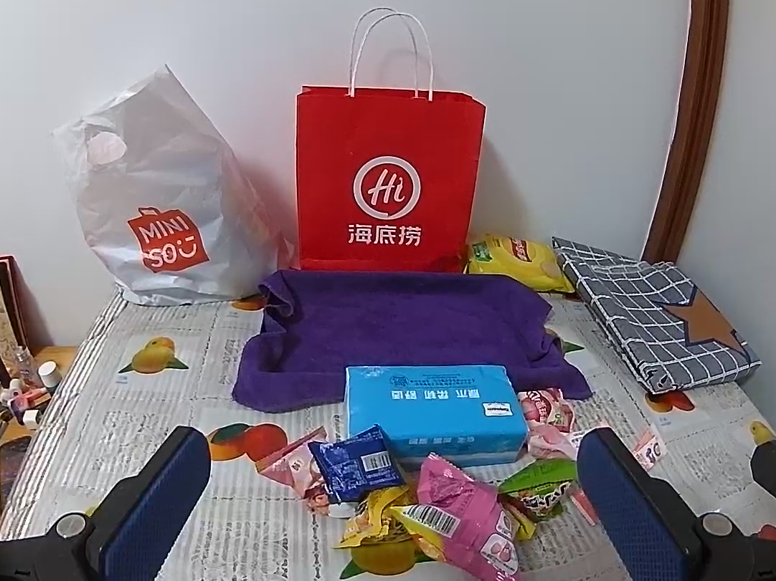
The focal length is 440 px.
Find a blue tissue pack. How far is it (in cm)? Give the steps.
Pixel: (435, 413)
Edges: (346, 417), (524, 415)
Size in the image = √((524 − 346)² + (417 − 415)²) = 178 px
Real size ≈ 15.5 cm
Depth = focal length × real size ÷ size in the image = 440 × 15.5 ÷ 178 = 38.3 cm
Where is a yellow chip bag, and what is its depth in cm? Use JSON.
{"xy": [518, 259], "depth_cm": 66.1}
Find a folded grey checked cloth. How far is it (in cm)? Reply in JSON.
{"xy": [654, 309], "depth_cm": 62.3}
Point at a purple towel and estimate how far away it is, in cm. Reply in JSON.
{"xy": [403, 331], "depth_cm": 55.4}
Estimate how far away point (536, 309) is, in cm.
58.2
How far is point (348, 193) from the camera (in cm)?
54.4
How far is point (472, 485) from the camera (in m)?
0.288
